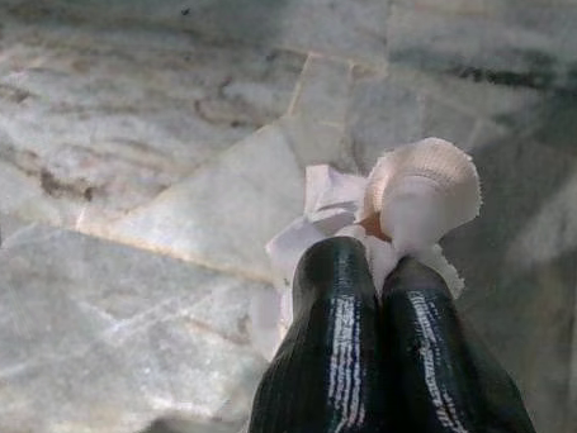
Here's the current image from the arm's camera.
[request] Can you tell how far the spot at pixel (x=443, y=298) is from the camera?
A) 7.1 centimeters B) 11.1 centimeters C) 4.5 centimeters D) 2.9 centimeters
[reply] A) 7.1 centimeters
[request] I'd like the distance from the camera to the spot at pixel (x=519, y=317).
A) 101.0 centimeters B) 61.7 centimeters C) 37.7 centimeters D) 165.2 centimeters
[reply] B) 61.7 centimeters
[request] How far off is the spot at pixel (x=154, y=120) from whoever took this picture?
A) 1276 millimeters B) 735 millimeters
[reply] B) 735 millimeters
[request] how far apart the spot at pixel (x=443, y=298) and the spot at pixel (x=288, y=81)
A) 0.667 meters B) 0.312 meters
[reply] A) 0.667 meters
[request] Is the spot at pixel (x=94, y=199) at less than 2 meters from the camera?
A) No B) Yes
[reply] B) Yes
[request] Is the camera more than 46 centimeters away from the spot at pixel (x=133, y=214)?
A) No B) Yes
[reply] B) Yes
